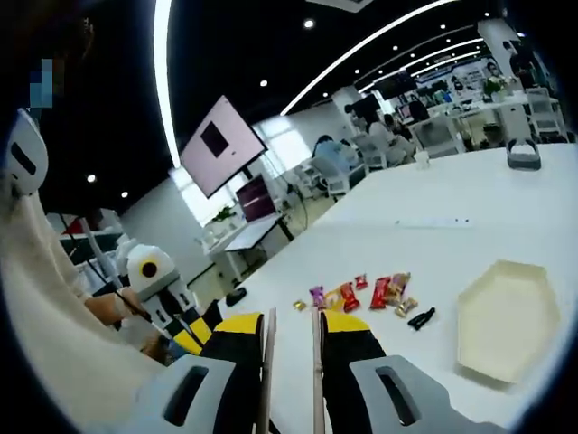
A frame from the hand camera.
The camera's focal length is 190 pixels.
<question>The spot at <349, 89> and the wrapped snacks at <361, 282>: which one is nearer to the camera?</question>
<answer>The wrapped snacks at <361, 282>.</answer>
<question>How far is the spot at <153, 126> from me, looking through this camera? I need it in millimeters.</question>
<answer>2284 mm.</answer>
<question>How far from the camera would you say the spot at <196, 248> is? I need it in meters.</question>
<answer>4.255 m.</answer>
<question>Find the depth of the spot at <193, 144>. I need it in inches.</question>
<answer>36.0 in.</answer>
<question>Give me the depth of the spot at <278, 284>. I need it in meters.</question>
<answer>0.627 m.</answer>
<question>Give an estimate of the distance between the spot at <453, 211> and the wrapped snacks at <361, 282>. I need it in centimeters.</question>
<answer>34.3 cm.</answer>
